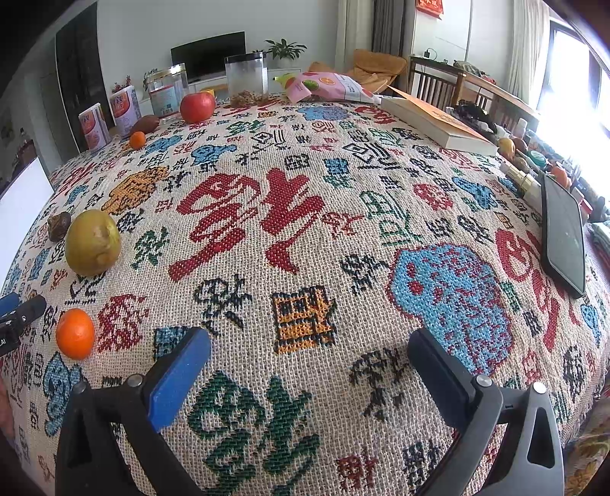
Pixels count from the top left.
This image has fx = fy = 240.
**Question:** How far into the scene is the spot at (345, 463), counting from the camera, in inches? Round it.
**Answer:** The camera is 3 inches from the spot at (345, 463).

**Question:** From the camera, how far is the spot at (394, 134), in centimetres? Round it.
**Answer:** Approximately 28 centimetres.

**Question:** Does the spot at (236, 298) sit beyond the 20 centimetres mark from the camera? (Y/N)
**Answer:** N

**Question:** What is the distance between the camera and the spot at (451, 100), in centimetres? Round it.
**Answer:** That's 121 centimetres.

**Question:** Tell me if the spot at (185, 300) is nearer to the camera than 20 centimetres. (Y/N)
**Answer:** Y

